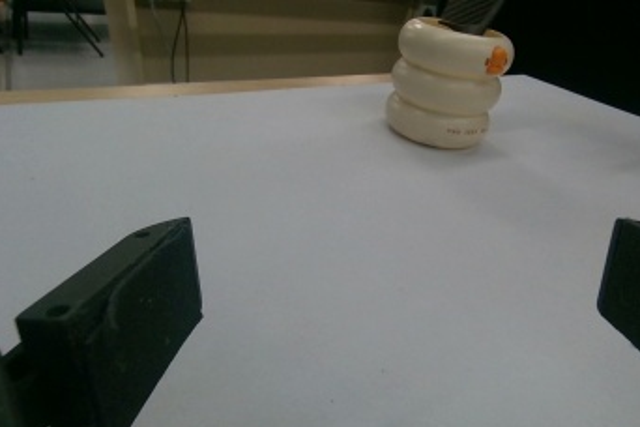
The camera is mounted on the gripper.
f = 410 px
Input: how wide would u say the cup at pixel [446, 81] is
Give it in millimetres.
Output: approximately 97 millimetres
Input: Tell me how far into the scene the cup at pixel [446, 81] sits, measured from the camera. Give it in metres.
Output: approximately 0.342 metres
